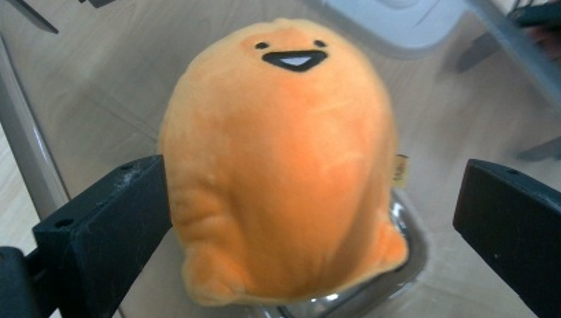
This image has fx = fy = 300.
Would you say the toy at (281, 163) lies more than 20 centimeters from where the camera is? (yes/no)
No

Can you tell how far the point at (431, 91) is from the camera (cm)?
It's roughly 24.0 centimeters from the lens.

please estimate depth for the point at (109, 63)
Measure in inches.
It's 9.6 inches away.

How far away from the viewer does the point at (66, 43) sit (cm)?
About 24.9 centimeters.

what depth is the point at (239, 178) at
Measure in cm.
The camera is 11.9 centimeters from the point at (239, 178).

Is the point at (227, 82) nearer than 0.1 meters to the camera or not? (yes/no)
No

